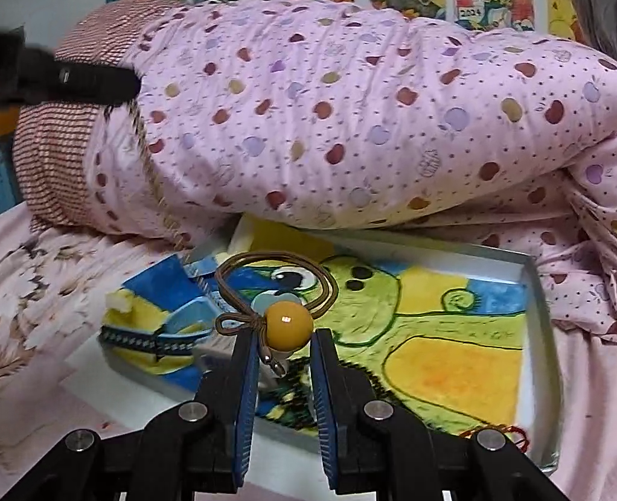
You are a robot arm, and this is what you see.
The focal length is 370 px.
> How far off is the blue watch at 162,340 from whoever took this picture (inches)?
It's about 10.0 in away.
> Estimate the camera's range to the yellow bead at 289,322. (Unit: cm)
Looks like 12.3 cm.
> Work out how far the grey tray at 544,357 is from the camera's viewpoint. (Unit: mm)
Depth: 240 mm.
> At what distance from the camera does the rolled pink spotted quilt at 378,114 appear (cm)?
The rolled pink spotted quilt at 378,114 sits about 29.6 cm away.
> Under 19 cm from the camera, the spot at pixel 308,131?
no
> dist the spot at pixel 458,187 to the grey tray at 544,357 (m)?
Approximately 0.157 m.
